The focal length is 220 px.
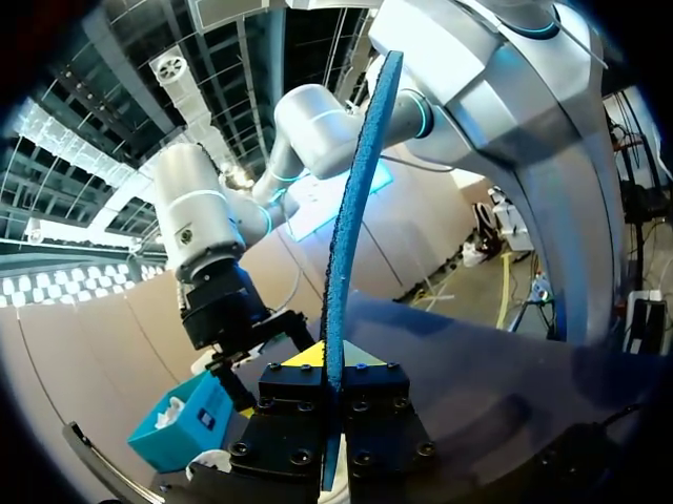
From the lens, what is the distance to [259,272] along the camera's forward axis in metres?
2.287

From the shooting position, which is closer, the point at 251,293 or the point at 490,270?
the point at 251,293

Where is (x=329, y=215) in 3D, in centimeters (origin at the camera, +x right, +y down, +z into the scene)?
(-4.5, -36.3, 191.8)

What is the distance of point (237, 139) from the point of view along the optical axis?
5008 mm

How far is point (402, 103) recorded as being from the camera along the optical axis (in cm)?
36.5

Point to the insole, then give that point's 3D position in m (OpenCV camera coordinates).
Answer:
(355,219), at (0.007, -0.012, 0.072)

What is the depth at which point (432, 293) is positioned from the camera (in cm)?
214.1

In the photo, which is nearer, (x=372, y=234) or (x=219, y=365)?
(x=219, y=365)

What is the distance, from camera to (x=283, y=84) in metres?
3.726

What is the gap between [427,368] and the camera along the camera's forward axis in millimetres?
333

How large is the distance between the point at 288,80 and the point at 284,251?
423.1 centimetres

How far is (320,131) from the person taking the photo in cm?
33.1

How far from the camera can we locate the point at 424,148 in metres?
0.476

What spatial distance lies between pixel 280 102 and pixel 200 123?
14.920 feet

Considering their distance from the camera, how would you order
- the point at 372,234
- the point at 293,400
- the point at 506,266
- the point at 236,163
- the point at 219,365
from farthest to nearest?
1. the point at 236,163
2. the point at 372,234
3. the point at 506,266
4. the point at 219,365
5. the point at 293,400

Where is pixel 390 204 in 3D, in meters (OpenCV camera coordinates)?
(0.601, -0.572, 2.296)

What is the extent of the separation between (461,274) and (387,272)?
82.0 cm

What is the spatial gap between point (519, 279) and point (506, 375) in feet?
5.448
